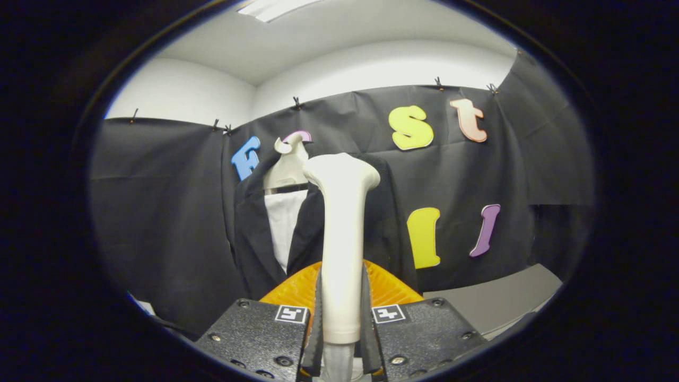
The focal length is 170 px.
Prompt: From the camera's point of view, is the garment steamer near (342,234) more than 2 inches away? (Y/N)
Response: Y

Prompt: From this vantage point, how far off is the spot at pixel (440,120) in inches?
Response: around 25.0 inches

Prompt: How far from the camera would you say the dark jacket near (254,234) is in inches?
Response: around 12.1 inches

